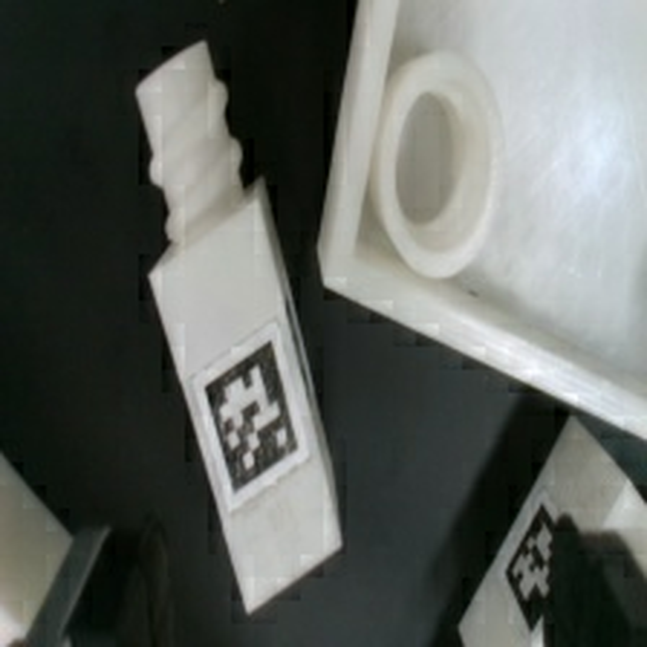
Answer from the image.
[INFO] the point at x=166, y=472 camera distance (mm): 157
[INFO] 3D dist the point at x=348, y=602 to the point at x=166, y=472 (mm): 71
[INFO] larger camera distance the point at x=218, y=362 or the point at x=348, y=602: point at x=348, y=602
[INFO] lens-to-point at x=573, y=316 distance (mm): 160
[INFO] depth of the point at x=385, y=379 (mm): 159
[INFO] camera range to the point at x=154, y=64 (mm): 137
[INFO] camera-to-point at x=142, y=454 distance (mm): 155
